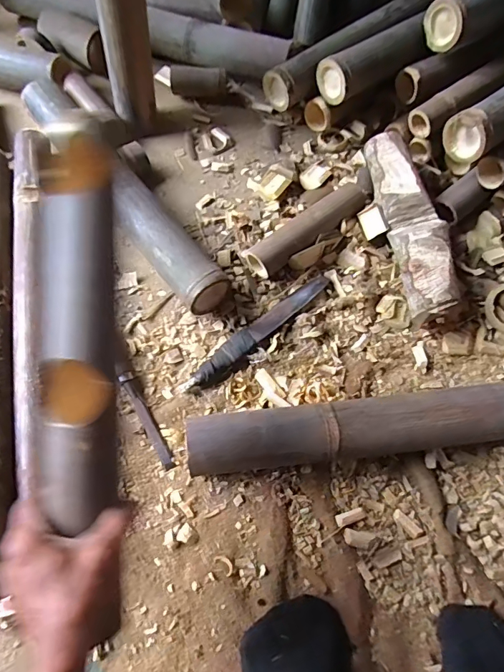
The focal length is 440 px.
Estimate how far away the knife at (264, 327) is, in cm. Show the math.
Edge pixels: (190, 392), (317, 276)
Physical size across the line of sight ≈ 26.1 cm
Size in the image = √((317 - 190)² + (392 - 276)²) = 172 px
Depth = focal length · physical size / size in the image = 440 · 26.1 / 172 = 66.8 cm
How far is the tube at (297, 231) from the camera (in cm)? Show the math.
Edge pixels: (250, 269), (364, 190)
Physical size across the line of sight ≈ 22.7 cm
Size in the image = √((364 - 250)² + (269 - 190)²) = 139 px
Depth = focal length · physical size / size in the image = 440 · 22.7 / 139 = 71.9 cm
